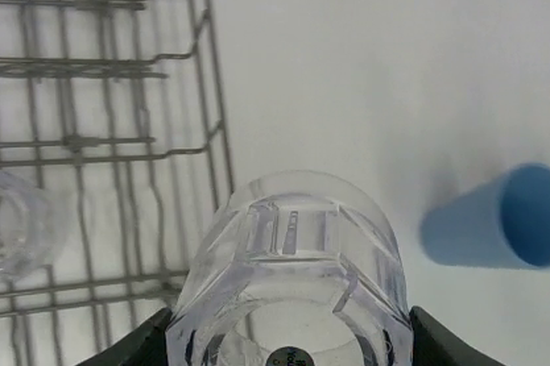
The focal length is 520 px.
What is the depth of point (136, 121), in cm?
43.6
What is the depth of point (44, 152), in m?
0.410
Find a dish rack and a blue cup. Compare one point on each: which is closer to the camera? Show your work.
Dish rack: pixel (48, 61), depth ≈ 41.5 cm
Blue cup: pixel (517, 220), depth ≈ 47.1 cm
Compare the depths: 41.5 < 47.1
Answer: dish rack
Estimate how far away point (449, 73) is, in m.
0.550
